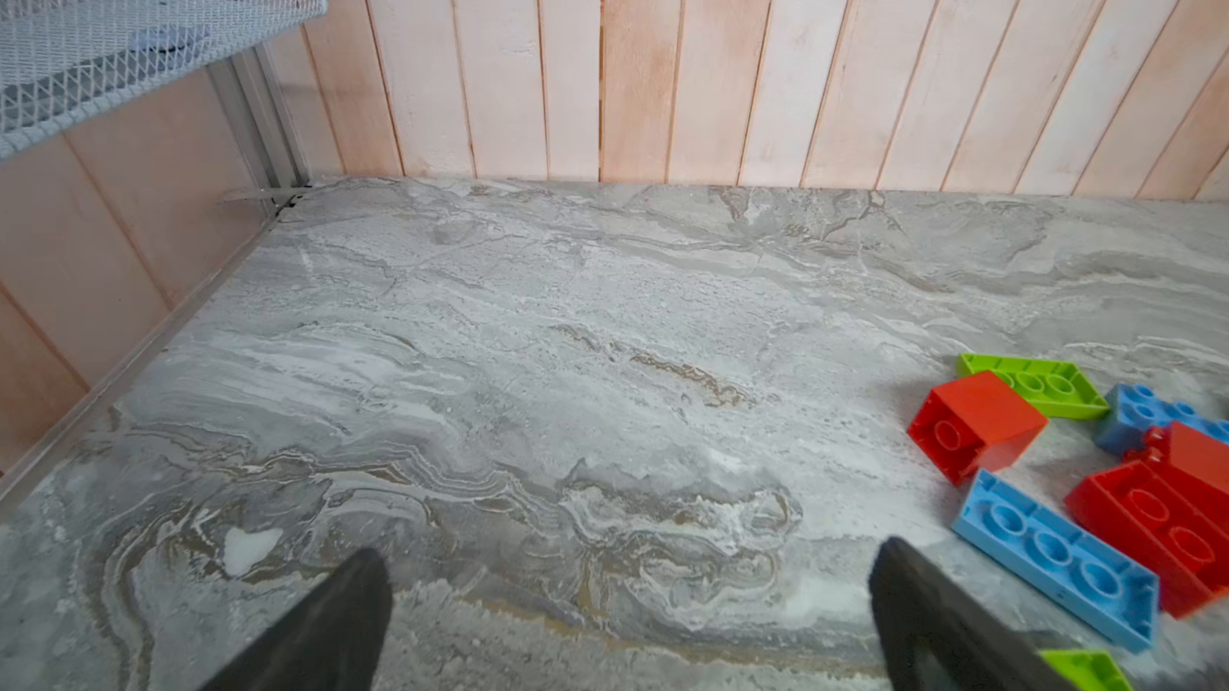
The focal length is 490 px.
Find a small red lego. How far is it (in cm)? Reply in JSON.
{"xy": [978, 425], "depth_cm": 22.2}
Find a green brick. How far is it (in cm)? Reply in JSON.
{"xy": [1051, 382], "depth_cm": 27.4}
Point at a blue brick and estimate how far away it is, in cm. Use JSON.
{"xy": [1061, 559], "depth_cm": 20.2}
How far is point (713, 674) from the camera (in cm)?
17.2
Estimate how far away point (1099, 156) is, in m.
0.496
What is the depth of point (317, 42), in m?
0.411
